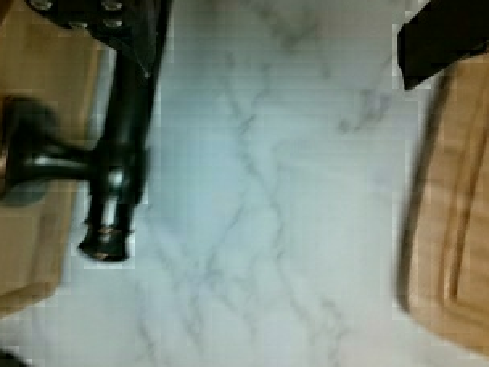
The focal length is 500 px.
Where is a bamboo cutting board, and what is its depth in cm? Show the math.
Position in the image: (454, 284)
Endpoints: (455, 71), (455, 340)
Apparent span = 340 - 71 = 269 px
Physical span ~ 14.3 cm
Depth = focal length * physical span / apparent span = 500 * 14.3 / 269 = 26.6 cm
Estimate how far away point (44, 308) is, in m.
0.33
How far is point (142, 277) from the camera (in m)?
0.32
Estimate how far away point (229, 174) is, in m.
0.30
